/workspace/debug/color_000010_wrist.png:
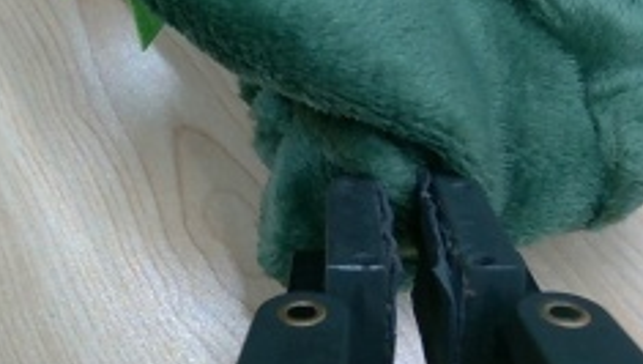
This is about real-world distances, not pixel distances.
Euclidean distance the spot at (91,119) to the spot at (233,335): 0.07 meters.
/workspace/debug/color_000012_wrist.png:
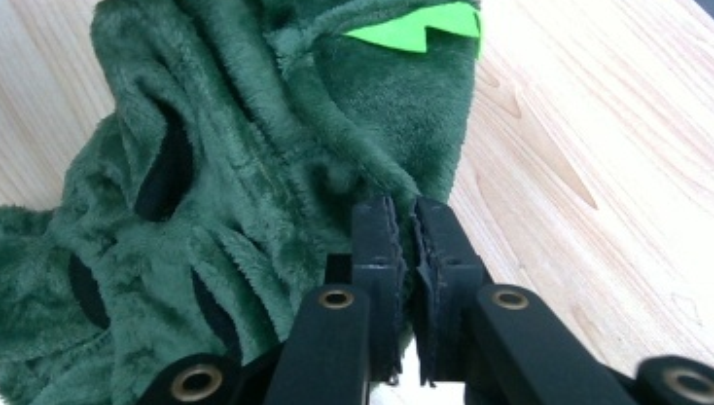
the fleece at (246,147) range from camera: 0.13 meters.
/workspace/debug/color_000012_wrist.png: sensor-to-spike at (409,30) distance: 0.10 meters.
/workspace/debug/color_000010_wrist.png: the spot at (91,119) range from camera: 0.15 meters.
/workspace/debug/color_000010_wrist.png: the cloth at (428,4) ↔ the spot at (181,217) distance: 0.08 meters.
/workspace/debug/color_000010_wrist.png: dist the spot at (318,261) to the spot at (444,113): 0.03 meters.
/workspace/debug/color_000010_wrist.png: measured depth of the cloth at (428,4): 0.10 meters.
